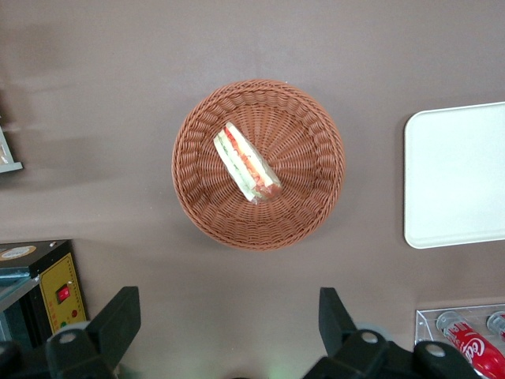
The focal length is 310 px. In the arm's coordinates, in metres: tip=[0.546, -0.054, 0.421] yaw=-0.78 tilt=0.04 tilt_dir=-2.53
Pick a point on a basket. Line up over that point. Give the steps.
Basket: pixel (316, 158)
Going straight down, the gripper lands at: (246, 186)
Gap right in the image ~ 0.123 m
Gap up in the image ~ 0.030 m
Image right, in the arm's axes = (cos(yaw), sin(yaw)) = (cos(-0.78), sin(-0.78)) = (0.711, -0.703)
Image up, in the arm's axes = (-sin(yaw), cos(yaw)) = (0.703, 0.711)
Move = gap right * image right + gap up * image up = 0.123 * (0.711, -0.703) + 0.030 * (0.703, 0.711) = (0.109, -0.065) m
New position = tip + move = (0.546, -0.054) + (0.109, -0.065) = (0.655, -0.119) m
Distance to move = sqrt(0.109**2 + (-0.065)**2) = 0.127 m
Lined up before moving (within 0.02 m)? 0.127 >= 0.02, so no
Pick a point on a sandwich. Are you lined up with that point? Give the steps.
Sandwich: pixel (246, 165)
Going straight down, the gripper lands at: (246, 186)
Gap right in the image ~ -0.001 m
Gap up in the image ~ 0.029 m
Image right, in the arm's axes = (cos(yaw), sin(yaw)) = (cos(-0.78), sin(-0.78)) = (0.711, -0.703)
Image up, in the arm's axes = (-sin(yaw), cos(yaw)) = (0.703, 0.711)
Move = gap right * image right + gap up * image up = -0.001 * (0.711, -0.703) + 0.029 * (0.703, 0.711) = (0.020, 0.021) m
New position = tip + move = (0.546, -0.054) + (0.020, 0.021) = (0.566, -0.033) m
Distance to move = sqrt(0.020**2 + 0.021**2) = 0.029 m
Lined up (within 0.02 m)? 0.029 >= 0.02, so no
